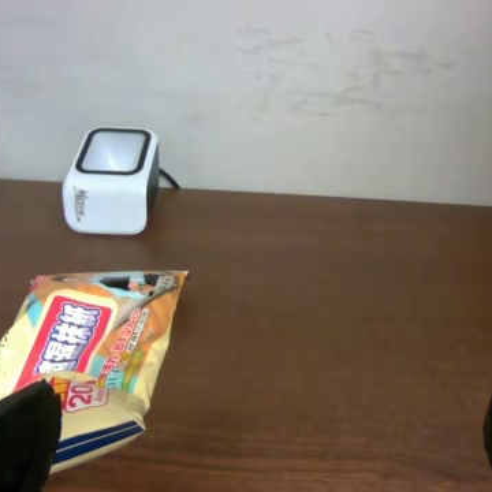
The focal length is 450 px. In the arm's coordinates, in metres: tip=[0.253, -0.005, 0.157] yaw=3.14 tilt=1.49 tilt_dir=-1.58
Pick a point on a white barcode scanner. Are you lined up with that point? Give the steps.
White barcode scanner: pixel (112, 179)
Going straight down, the gripper lands: below the image
Error right in the image: about -0.166 m
Error up in the image: about 0.383 m
Image right, in the arm's axes = (cos(yaw), sin(yaw)) = (cos(3.14), sin(3.14)) = (-1.000, 0.002)
Image up, in the arm's axes = (-sin(yaw), cos(yaw)) = (-0.002, -1.000)
Move = error right * image right + error up * image up = -0.166 * (-1.000, 0.002) + 0.383 * (-0.002, -1.000) = (0.165, -0.383) m
Target = tip + move = (0.253, -0.005) + (0.165, -0.383) = (0.418, -0.388) m
Distance to move = sqrt(0.165^2 + (-0.383)^2) = 0.417 m
Lined up (within 0.02 m)? 0.417 >= 0.02, so no
